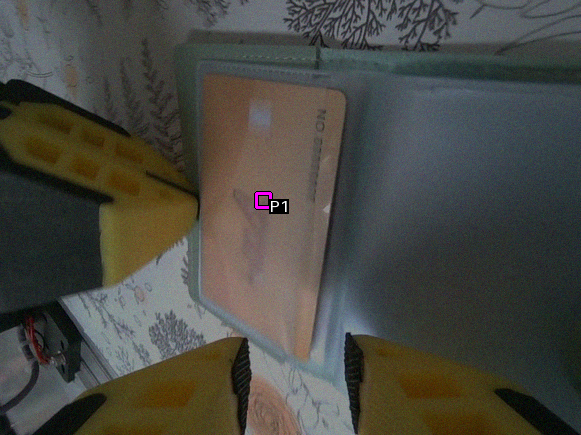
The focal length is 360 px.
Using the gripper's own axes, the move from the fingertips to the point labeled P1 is 1.0 cm left, 2.9 cm up and 3.4 cm forward.
